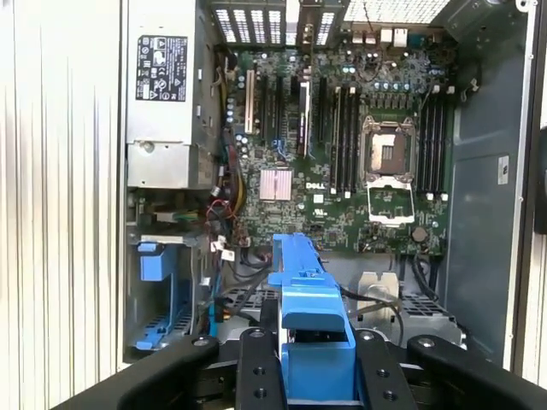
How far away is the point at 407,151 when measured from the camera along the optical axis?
48.3 centimetres

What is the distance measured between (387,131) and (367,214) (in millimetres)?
123

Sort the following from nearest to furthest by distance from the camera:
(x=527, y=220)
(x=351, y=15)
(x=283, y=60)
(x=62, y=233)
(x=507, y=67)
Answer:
(x=527, y=220) → (x=507, y=67) → (x=351, y=15) → (x=283, y=60) → (x=62, y=233)

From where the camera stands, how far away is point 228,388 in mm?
103

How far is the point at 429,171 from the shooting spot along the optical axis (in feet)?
1.592

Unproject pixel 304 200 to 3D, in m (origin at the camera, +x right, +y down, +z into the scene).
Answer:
(0.046, -0.014, 0.490)

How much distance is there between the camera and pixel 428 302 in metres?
0.473

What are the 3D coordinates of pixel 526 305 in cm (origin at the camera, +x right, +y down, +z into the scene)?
(26.0, 9.8, 34.2)

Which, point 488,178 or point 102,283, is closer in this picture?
point 488,178

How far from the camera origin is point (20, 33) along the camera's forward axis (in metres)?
0.508

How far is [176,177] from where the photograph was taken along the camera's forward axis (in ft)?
1.123

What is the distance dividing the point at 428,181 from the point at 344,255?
0.161 metres

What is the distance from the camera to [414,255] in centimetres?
50.5

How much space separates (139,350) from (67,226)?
0.910ft

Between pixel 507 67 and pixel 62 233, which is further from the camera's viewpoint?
pixel 62 233

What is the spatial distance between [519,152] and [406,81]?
19.1 cm

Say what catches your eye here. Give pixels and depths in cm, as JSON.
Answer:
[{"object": "green motherboard", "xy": [342, 154], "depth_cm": 48.2}]

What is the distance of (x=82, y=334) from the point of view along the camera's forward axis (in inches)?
20.97
